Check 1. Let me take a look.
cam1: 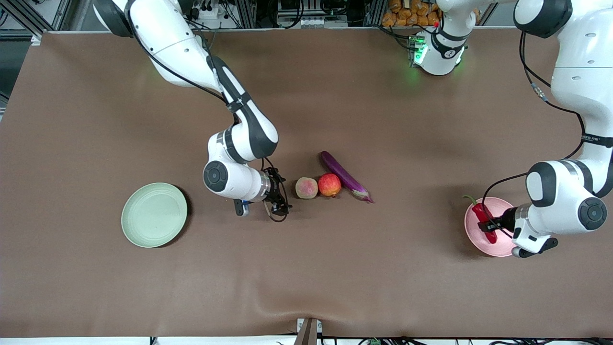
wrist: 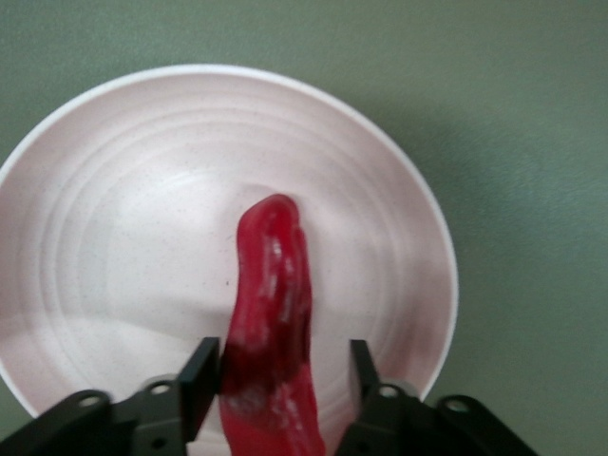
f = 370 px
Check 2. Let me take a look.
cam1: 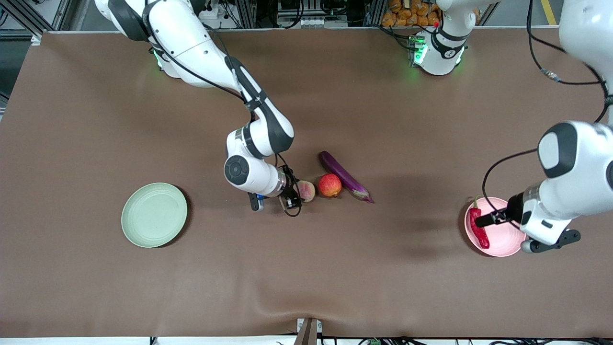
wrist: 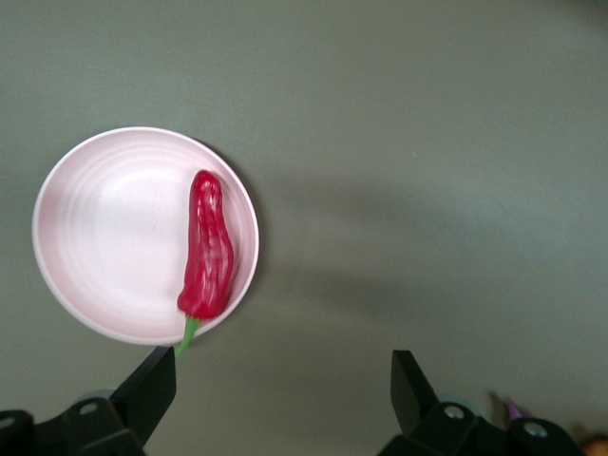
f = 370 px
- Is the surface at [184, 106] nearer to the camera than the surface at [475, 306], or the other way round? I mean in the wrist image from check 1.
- the surface at [184, 106]
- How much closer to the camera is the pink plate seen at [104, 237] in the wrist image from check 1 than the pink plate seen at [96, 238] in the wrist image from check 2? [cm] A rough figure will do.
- 18 cm
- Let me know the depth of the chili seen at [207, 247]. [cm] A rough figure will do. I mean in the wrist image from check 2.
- 32 cm
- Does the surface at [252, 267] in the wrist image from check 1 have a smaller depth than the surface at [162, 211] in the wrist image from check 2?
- yep
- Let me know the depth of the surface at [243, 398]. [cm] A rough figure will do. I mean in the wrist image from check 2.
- 39 cm
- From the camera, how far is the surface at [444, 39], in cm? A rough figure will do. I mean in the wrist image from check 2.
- 34 cm
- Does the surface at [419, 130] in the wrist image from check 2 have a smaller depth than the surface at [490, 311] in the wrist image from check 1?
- nope
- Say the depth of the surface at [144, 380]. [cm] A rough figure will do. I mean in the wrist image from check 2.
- 12 cm
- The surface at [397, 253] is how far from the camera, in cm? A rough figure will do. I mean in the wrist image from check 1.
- 16 cm
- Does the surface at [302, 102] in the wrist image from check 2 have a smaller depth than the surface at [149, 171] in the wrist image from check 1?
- nope
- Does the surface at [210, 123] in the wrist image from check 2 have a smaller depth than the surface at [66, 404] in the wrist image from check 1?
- nope
